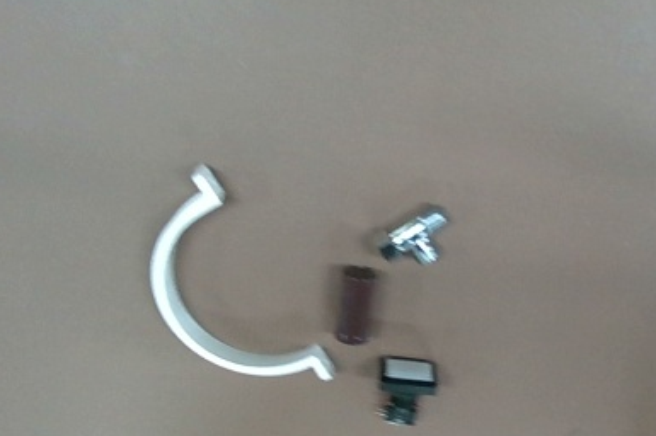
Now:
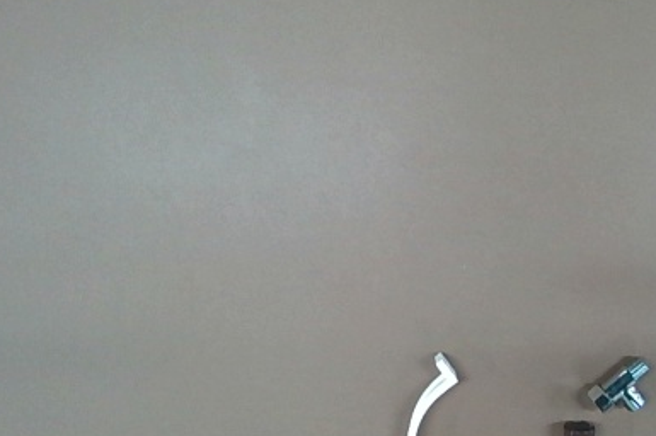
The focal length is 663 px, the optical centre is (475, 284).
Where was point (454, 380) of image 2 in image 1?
[216, 201]
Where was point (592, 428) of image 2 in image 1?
[374, 276]
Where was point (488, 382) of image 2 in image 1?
[261, 208]
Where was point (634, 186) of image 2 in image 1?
[463, 1]
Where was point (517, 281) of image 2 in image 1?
[306, 93]
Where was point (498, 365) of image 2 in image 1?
[274, 190]
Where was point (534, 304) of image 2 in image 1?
[324, 124]
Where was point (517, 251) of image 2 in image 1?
[310, 55]
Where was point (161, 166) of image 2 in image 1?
out of view
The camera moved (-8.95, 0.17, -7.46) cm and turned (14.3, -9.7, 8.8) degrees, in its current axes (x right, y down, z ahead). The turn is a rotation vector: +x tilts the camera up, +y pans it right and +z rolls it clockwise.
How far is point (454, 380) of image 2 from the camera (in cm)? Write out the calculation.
In image 1: (216, 201)
Lens distortion: small
With the camera's turn undone = (216, 201) rotated by (-14.3, 9.7, -8.8) degrees = (341, 398)
Shift in x = 341 - 454 = -113 px
Pixels from centre = 341 - 475 = -134 px
Depth = (focal length · move right - pixels from centre · move ahead) / shift = (663 · (-8.95) - (-134) · (-7.46)) / (-113) = (-5933.85 - 999.64) / (-113) = -6933.49 / (-113) = 61.4 cm
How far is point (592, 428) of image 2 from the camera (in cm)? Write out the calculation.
In image 1: (374, 276)
Lens distortion: small
With the camera's turn undone = (374, 276) rotated by (-14.3, 9.7, -8.8) degrees = (499, 451)
Shift in x = 499 - 592 = -93 px
Pixels from centre = 499 - 475 = 24 px
Depth = (focal length · move right - pixels from centre · move ahead) / shift = (663 · (-8.95) - 24 · (-7.46)) / (-93) = (-5933.85 - (-179.04)) / (-93) = -5754.81 / (-93) = 61.9 cm
